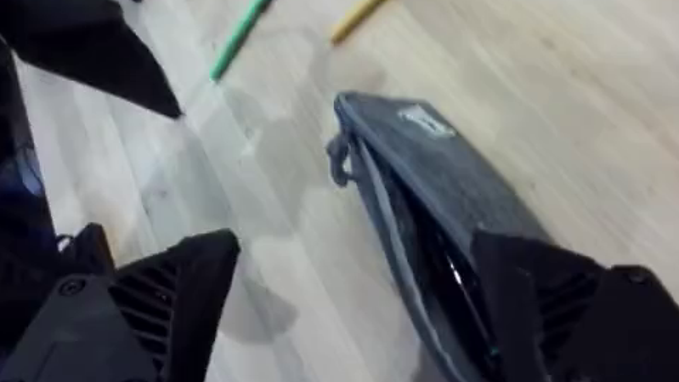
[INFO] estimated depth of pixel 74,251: 554 millimeters
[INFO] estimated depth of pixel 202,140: 517 millimeters
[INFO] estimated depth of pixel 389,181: 289 millimeters
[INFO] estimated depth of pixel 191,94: 547 millimeters
